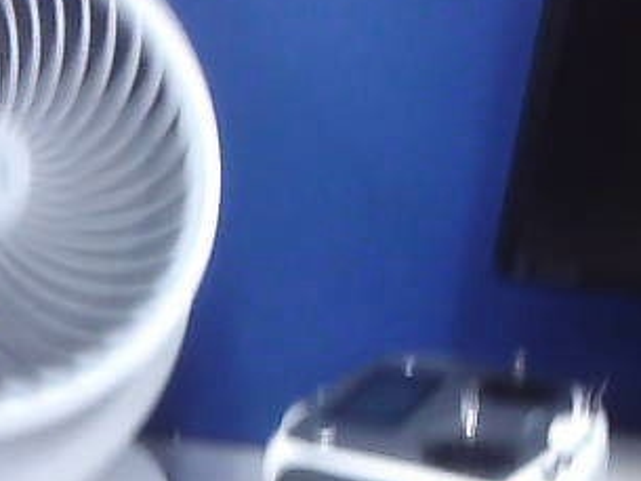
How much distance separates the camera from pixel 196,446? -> 66.6 cm.
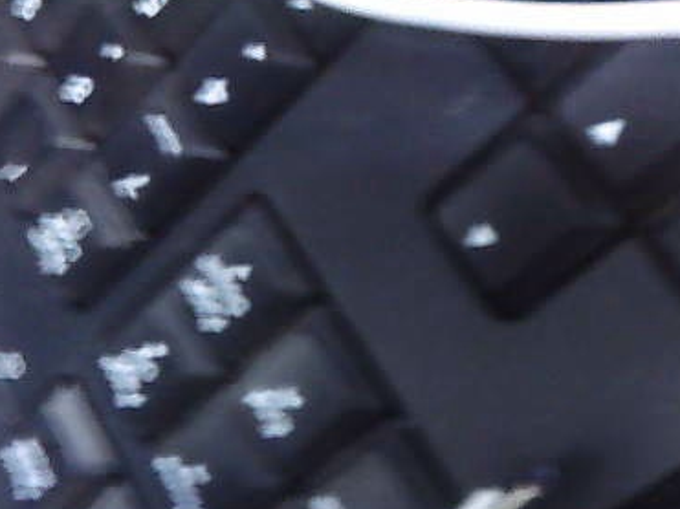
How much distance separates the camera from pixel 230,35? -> 12.3 cm.
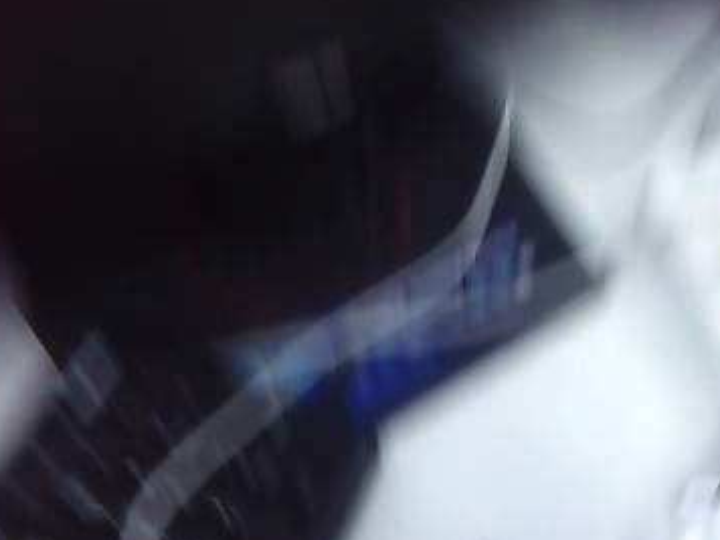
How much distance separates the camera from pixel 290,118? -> 36.3 cm.
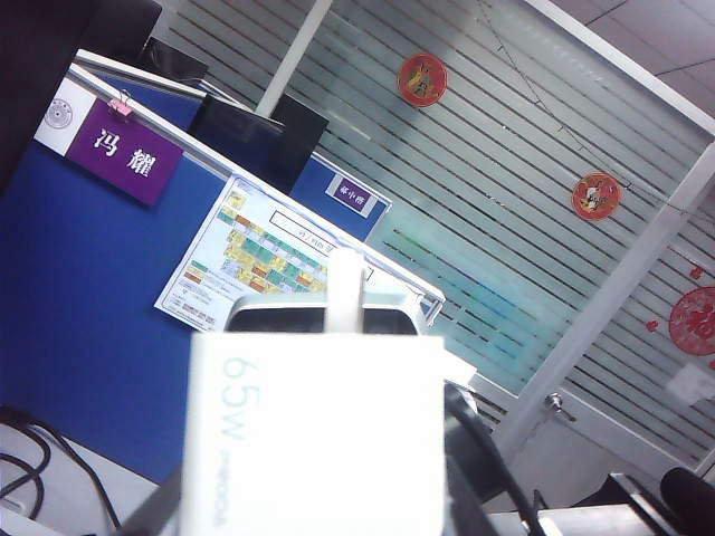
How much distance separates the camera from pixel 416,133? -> 138.9 cm.
